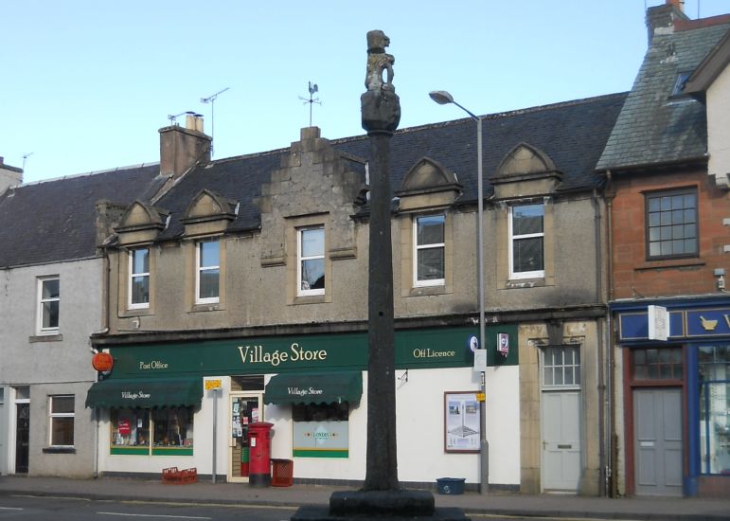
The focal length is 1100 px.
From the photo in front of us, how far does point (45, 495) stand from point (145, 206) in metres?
8.73

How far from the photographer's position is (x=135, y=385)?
99.5ft

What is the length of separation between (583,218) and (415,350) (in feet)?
16.9

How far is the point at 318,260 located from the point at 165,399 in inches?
226

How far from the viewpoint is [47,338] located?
32969mm

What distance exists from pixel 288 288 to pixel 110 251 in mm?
6627

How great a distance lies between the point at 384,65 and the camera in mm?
13625

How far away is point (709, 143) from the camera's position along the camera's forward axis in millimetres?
22625

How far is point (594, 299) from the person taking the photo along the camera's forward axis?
941 inches

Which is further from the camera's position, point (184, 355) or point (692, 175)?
point (184, 355)

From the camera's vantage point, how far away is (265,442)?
27.2 metres

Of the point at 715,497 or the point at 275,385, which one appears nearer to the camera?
the point at 715,497

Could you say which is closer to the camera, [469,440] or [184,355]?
[469,440]

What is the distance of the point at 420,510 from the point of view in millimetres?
12367

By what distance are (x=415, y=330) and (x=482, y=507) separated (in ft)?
19.2

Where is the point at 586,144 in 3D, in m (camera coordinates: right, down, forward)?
(5.18, -2.71, 25.75)

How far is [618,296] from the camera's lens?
23625mm

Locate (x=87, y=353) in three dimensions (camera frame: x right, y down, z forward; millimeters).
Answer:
(-8078, 2716, 32062)

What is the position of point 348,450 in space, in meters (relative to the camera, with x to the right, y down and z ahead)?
(-0.39, 4.65, 27.00)

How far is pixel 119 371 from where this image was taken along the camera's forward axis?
31469 mm

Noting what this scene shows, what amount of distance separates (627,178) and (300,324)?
9081mm
